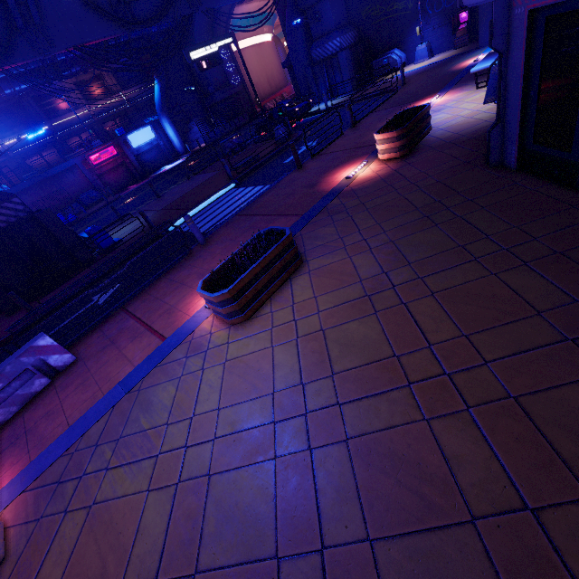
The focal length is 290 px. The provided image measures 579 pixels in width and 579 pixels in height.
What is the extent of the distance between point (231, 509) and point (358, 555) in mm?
1409

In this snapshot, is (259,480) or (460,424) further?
(259,480)

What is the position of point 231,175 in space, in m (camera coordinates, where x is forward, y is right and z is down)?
(15.57, -3.14, -6.11)

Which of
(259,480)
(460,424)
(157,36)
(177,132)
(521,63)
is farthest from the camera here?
(177,132)

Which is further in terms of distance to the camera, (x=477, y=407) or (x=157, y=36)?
(x=157, y=36)

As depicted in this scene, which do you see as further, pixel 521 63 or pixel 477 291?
pixel 521 63

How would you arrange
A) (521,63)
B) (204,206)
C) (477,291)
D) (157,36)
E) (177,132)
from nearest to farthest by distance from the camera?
(477,291), (521,63), (204,206), (157,36), (177,132)

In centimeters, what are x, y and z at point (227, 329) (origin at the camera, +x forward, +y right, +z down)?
(566, -121, 79)

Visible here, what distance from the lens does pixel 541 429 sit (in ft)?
8.83

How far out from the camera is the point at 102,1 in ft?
51.5

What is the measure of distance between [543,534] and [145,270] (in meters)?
11.4

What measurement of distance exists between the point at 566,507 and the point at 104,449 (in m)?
5.60

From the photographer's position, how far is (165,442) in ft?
13.7

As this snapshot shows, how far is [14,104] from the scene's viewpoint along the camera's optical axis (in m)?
32.0

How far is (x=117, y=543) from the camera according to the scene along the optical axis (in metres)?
3.36

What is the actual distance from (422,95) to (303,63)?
15.2 metres

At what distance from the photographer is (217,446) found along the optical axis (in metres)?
3.82

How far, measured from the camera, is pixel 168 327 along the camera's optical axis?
6578 mm

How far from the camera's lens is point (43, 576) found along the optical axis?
3.39 meters

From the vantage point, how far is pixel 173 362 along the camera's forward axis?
18.1ft

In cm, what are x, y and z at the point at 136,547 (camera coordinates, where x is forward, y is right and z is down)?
(324, -172, 289)

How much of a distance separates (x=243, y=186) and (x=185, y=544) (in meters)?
13.8

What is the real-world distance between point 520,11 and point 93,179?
39.3 metres
